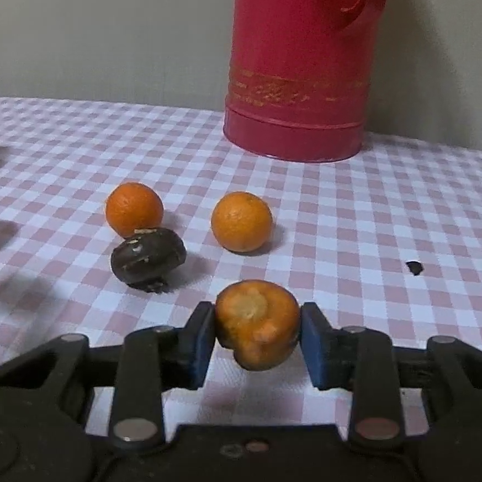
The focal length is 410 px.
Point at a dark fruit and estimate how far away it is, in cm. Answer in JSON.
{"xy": [149, 254], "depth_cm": 20.6}
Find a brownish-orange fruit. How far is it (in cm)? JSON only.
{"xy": [241, 222], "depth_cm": 24.3}
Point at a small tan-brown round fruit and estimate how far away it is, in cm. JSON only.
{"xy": [257, 314], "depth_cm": 12.9}
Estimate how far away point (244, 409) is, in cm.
16.1
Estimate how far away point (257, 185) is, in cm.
34.0
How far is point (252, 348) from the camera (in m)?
0.124
